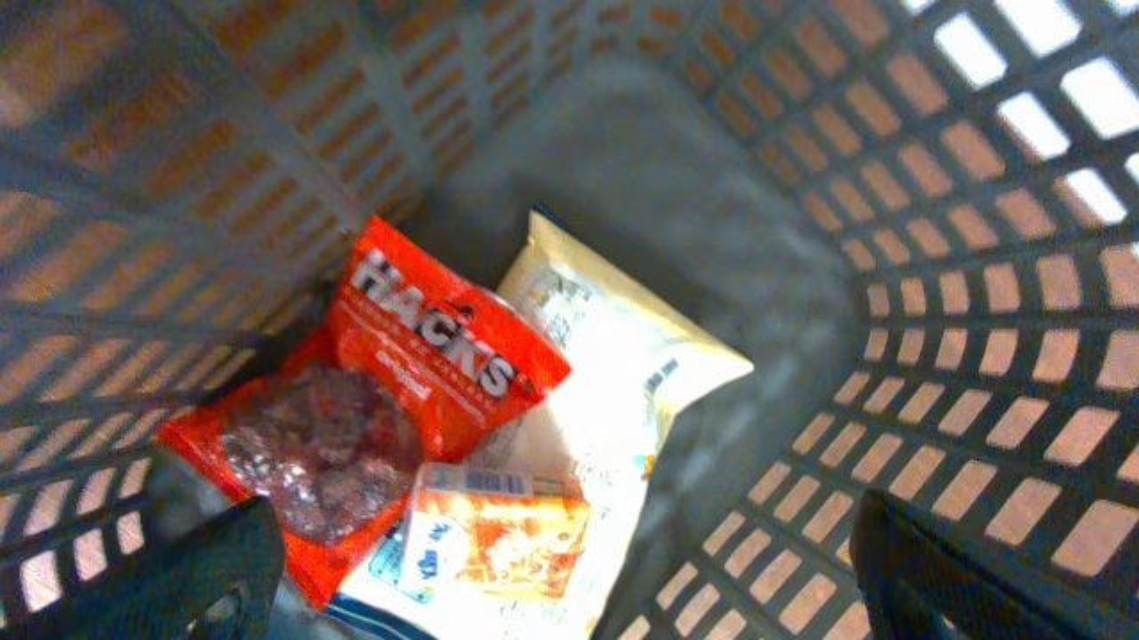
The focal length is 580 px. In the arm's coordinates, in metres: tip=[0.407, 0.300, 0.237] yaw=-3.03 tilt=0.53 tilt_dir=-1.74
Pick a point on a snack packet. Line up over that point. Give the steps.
Snack packet: pixel (460, 367)
Spot straight below the gripper: (506, 409)
Offset right in the picture ≈ -0.022 m
Offset up in the picture ≈ 0.020 m
Picture right, in the arm's axes = (cos(yaw), sin(yaw)) = (cos(-3.03), sin(-3.03)) = (-0.994, -0.111)
Picture up, in the arm's axes = (-sin(yaw), cos(yaw)) = (0.111, -0.994)
Move = offset right * picture right + offset up * picture up = -0.022 * (-0.994, -0.111) + 0.020 * (0.111, -0.994) = (0.024, -0.017) m
New position = tip + move = (0.407, 0.300) + (0.024, -0.017) = (0.431, 0.283) m
Distance to move = sqrt(0.024^2 + (-0.017)^2) = 0.029 m
Already lined up (within 0.02 m)? 0.029 >= 0.02, so no
